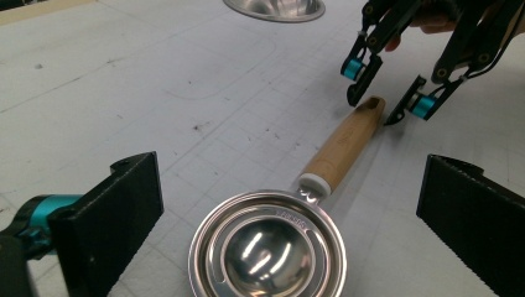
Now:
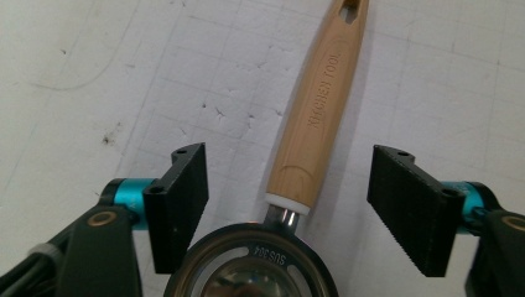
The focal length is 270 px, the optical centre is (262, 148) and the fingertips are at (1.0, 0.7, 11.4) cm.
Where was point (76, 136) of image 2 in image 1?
[177, 120]
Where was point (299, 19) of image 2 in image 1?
[339, 107]
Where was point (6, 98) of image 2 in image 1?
[145, 91]
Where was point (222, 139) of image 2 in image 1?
[274, 150]
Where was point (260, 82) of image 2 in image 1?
[308, 129]
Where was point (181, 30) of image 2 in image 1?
[264, 92]
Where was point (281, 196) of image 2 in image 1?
[312, 173]
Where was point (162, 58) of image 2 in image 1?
[248, 101]
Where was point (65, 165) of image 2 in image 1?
[162, 132]
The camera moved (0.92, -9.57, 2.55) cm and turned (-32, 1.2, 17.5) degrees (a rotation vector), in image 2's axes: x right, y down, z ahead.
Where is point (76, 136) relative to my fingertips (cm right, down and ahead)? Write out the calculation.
In image 1: (177, 120)
Lens distortion: small
Corrected for the turn = (177, 120) rotated by (32, -1.2, -17.5) degrees = (119, -21)
Shift in y = -21 - 136 = -157 px
Pixels from centre = -21 - 148 = -169 px
Depth = (focal length * move down - pixels from centre * move ahead) / shift = (270 * (-9.57) - (-169) * 2.55) / (-157) = (-2583.9 - (-430.95)) / (-157) = -2152.95 / (-157) = 13.7 cm
Right of the camera ≈ -9.6 cm
Down from the camera ≈ -0.6 cm
Offset = (right, down, depth) - fingertips = (-9.6, -0.6, 13.7) - (1.0, 0.7, 11.4) = (-10.6, -1.3, 2.3) cm
Between the fingers? no
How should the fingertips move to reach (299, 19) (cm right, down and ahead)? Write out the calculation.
In image 1: (339, 107)
Lens distortion: small
Corrected for the turn = (339, 107) rotated by (32, -1.2, -17.5) degrees = (308, -112)
Shift in y = -112 - 19 = -131 px
Pixels from centre = -112 - 148 = -260 px
Depth = (focal length * move down - pixels from centre * move ahead) / shift = (270 * (-9.57) - (-260) * 2.55) / (-131) = (-2583.9 - (-663)) / (-131) = -1920.9 / (-131) = 14.7 cm
Right of the camera = (x - centre x) * depth / focal length = (299 - 262) * 14.7 / 270 = 2.0 cm
Down from the camera = (y - centre y) * depth / focal length = (19 - 148) * 14.7 / 270 = -7.0 cm
Offset = (right, down, depth) - fingertips = (2.0, -7.0, 14.7) - (1.0, 0.7, 11.4) = (1.0, -7.7, 3.3) cm
Between the fingers? no
